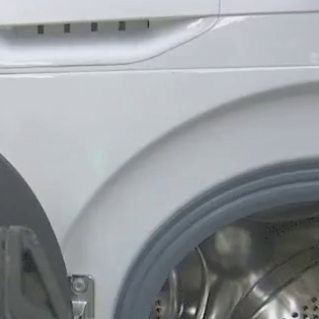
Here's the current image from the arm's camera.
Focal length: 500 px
[request] I need to know if the surface at (x=198, y=85) is closer than 0.22 m to the camera. Reply YES or NO.
[reply] NO
[request] How far into the scene is the surface at (x=311, y=129), counting from the camera, in m?
[reply] 0.43 m
[request] Which sits closer to the camera, the surface at (x=132, y=58) or the surface at (x=299, y=301), in this frame?
[reply] the surface at (x=132, y=58)
[request] How far is the surface at (x=311, y=129) from the surface at (x=198, y=85), in m?
[reply] 0.09 m
[request] the camera and the surface at (x=288, y=256) less than 1 m apart? Reply YES or NO.
[reply] YES
[request] Measure the surface at (x=293, y=176) to the surface at (x=288, y=256), straight line. [m]
[reply] 0.41 m
